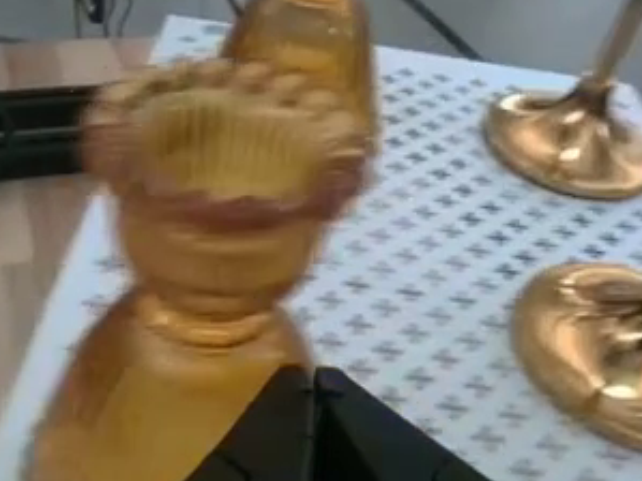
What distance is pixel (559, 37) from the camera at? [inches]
119.9
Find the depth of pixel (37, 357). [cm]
16.5
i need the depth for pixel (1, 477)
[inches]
5.5
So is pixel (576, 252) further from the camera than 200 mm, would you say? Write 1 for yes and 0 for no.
1
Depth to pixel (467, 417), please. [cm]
17.9
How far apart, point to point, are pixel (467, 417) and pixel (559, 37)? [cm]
314.3
